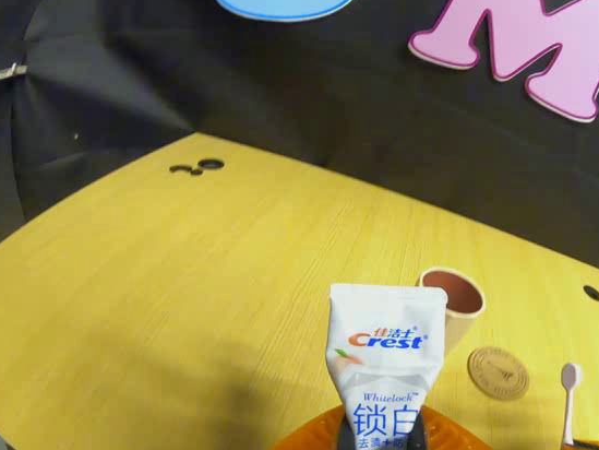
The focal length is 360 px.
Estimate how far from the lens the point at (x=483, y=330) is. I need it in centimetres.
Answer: Somewhere near 40.3 centimetres.
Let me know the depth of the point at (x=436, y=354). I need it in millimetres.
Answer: Its depth is about 115 millimetres.
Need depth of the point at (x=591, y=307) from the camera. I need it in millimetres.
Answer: Its depth is about 481 millimetres.
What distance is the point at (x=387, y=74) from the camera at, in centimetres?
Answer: Somewhere near 55.7 centimetres.
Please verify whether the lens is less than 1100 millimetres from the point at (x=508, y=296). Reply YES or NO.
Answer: YES
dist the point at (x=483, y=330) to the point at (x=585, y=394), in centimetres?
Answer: About 19.6 centimetres, straight-line.
